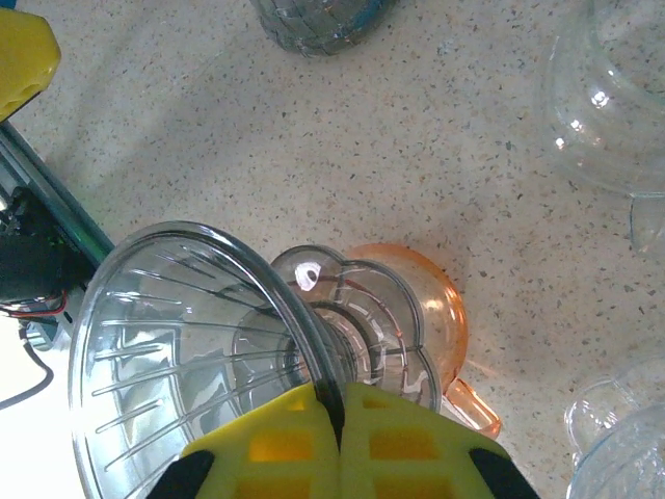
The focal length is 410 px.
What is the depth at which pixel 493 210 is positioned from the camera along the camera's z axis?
235mm

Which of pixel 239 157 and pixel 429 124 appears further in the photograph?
pixel 239 157

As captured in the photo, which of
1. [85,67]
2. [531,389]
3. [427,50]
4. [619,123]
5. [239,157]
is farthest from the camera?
[85,67]

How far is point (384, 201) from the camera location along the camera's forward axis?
263 millimetres

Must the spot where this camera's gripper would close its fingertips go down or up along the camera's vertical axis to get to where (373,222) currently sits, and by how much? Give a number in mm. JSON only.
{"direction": "up", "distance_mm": 55}

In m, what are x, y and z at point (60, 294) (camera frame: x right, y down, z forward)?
(-0.271, 0.041, 0.399)

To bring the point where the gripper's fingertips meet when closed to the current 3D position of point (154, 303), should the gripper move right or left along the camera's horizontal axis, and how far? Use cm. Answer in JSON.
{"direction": "left", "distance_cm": 6.5}

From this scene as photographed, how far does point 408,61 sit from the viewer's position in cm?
25.4

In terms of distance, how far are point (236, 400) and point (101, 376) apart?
49 mm

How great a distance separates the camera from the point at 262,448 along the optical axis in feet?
0.230

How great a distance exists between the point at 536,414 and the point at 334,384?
0.195m

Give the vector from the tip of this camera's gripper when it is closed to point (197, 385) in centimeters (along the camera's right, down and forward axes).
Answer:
(-5.3, 1.6, 6.2)

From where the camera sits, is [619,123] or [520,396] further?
[520,396]

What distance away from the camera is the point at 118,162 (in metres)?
0.375

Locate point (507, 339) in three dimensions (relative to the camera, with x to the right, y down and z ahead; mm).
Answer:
(100, 49, 233)

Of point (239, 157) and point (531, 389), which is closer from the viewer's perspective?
point (531, 389)

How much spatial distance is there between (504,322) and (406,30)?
0.619 feet

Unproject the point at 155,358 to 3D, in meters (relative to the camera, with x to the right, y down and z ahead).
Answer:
(-0.067, 0.039, 0.152)

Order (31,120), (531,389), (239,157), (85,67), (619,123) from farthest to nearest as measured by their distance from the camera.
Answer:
(31,120), (85,67), (239,157), (531,389), (619,123)

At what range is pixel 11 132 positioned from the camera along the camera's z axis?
45.7cm

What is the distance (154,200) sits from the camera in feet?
1.167

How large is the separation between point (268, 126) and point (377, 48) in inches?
3.72

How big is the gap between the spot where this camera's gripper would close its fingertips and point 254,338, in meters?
0.069

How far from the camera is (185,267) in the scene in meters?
0.132

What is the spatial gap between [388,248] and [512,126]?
10.1 cm

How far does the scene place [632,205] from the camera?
0.205 metres

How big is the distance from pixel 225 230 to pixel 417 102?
0.171 meters
